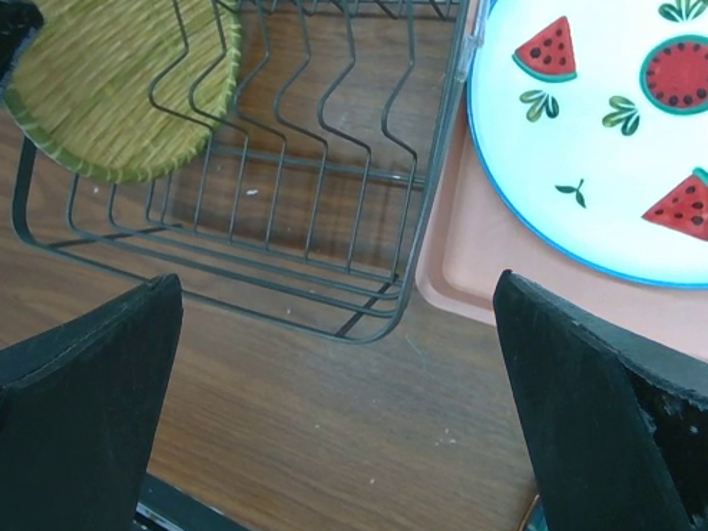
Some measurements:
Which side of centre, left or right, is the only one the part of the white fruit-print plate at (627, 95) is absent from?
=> Left
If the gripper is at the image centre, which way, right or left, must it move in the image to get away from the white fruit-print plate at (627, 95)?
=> Left
